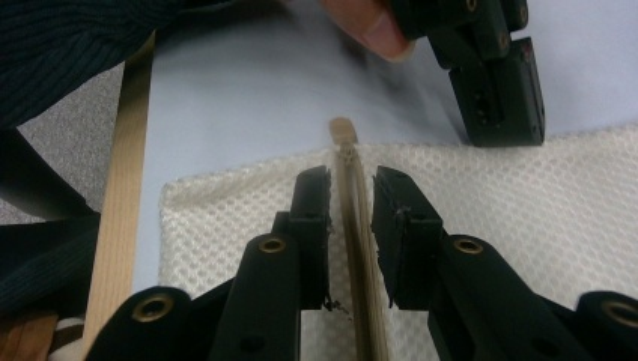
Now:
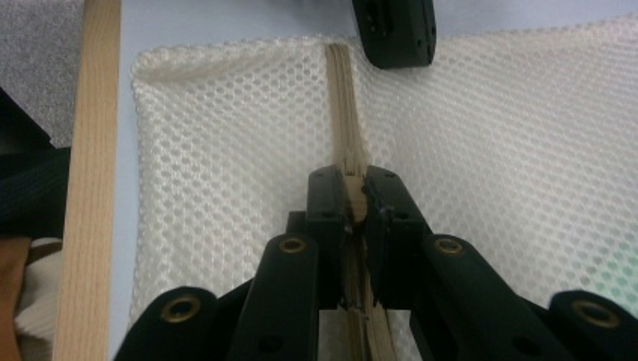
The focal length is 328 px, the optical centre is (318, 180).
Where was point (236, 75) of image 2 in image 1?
[254, 192]
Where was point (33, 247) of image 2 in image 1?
[58, 330]
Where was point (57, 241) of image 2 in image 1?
[80, 323]
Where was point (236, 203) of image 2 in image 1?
hidden
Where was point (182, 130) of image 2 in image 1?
[197, 253]
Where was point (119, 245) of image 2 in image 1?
out of view
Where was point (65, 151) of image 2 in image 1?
[98, 221]
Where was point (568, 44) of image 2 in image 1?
[605, 149]
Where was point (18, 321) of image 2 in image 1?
out of view
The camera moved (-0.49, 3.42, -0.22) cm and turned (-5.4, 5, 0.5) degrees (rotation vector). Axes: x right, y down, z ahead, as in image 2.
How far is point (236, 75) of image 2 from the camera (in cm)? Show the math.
Same point in image 1: (254, 192)
Lens distortion: small
With the camera's turn undone = (254, 192) rotated by (5.4, -5, -0.5) degrees = (224, 162)
Parallax in y = 162 - 75 = 87 px
Pixels from centre = 162 - 180 = -18 px
Depth = (focal length · move down - pixels from centre · move ahead) / parallax = (328 · 3.42 - (-18) · (-0.22)) / 87 = (1121.76 - 3.96) / 87 = 1117.8 / 87 = 12.8 cm
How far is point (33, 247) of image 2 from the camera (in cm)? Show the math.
Same point in image 1: (58, 330)
Lens distortion: small
With the camera's turn undone = (58, 330) rotated by (5.4, -5, -0.5) degrees = (21, 306)
Parallax in y = 306 - 247 = 59 px
Pixels from centre = 306 - 180 = 126 px
Depth = (focal length · move down - pixels from centre · move ahead) / parallax = (328 · 3.42 - 126 · (-0.22)) / 59 = (1121.76 - (-27.72)) / 59 = 1149.48 / 59 = 19.5 cm
